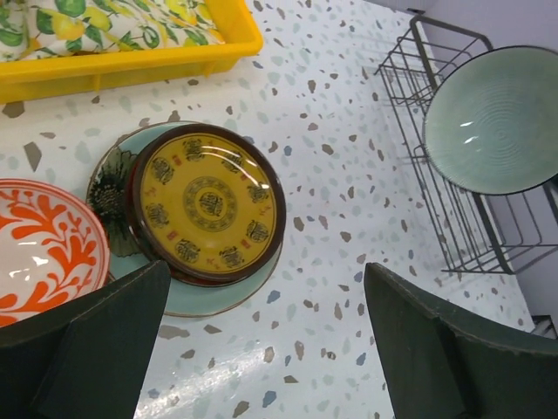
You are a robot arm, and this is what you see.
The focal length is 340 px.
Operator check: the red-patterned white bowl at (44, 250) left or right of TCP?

Left, no doubt.

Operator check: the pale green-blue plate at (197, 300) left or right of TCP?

Left, no doubt.

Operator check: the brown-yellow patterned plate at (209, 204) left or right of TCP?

Left, no doubt.

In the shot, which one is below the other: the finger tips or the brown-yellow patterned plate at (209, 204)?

In the shot, the finger tips are below the brown-yellow patterned plate at (209, 204).

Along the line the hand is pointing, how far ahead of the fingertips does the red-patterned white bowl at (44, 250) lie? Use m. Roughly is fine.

Approx. 0.08 m.

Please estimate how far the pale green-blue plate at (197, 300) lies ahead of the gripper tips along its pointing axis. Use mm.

Something like 68 mm.

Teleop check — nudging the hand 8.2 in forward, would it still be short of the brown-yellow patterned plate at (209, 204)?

no

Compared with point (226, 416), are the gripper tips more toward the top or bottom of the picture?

The gripper tips are closer to the top edge than point (226, 416).

